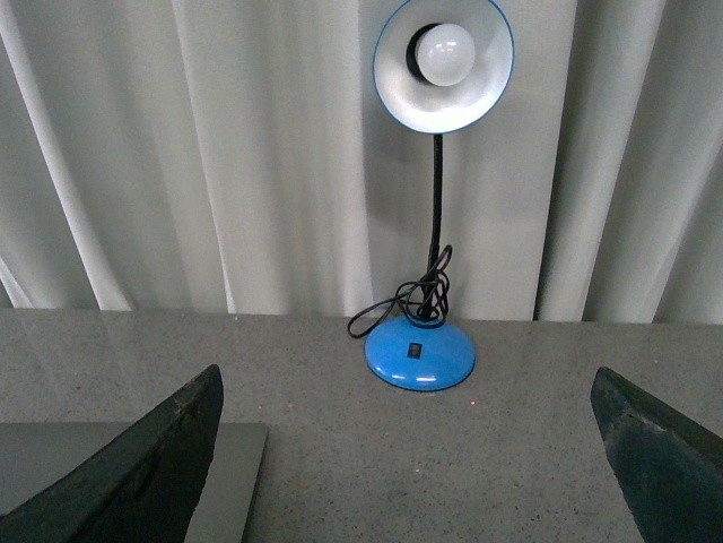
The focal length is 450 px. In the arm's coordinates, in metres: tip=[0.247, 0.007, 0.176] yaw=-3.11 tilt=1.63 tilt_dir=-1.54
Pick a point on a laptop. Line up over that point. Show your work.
Laptop: pixel (232, 481)
Going straight down, the gripper lands: below the picture
Offset right in the picture ≈ -0.132 m
Offset up in the picture ≈ 0.198 m
Picture right, in the arm's axes = (cos(yaw), sin(yaw)) = (cos(-3.11), sin(-3.11)) = (-1.000, -0.032)
Picture up, in the arm's axes = (-sin(yaw), cos(yaw)) = (0.032, -1.000)
Move = offset right × picture right + offset up × picture up = -0.132 × (-1.000, -0.032) + 0.198 × (0.032, -1.000) = (0.138, -0.194) m
New position = tip + move = (0.247, 0.007) + (0.138, -0.194) = (0.385, -0.187) m
Length of the move = √(0.138² + (-0.194)²) = 0.238 m
Lined up before moving (within 0.02 m)? 0.238 ≥ 0.02, so no
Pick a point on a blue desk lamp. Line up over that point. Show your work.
Blue desk lamp: pixel (420, 350)
Going straight down, the gripper lands: below the picture
Offset right in the picture ≈ 0.054 m
Offset up in the picture ≈ 0.357 m
Picture right, in the arm's axes = (cos(yaw), sin(yaw)) = (cos(-3.11), sin(-3.11)) = (-1.000, -0.032)
Picture up, in the arm's axes = (-sin(yaw), cos(yaw)) = (0.032, -1.000)
Move = offset right × picture right + offset up × picture up = 0.054 × (-1.000, -0.032) + 0.357 × (0.032, -1.000) = (-0.043, -0.359) m
New position = tip + move = (0.247, 0.007) + (-0.043, -0.359) = (0.204, -0.352) m
Length of the move = √((-0.043)² + (-0.359)²) = 0.362 m
Lined up before moving (within 0.02 m)? 0.362 ≥ 0.02, so no
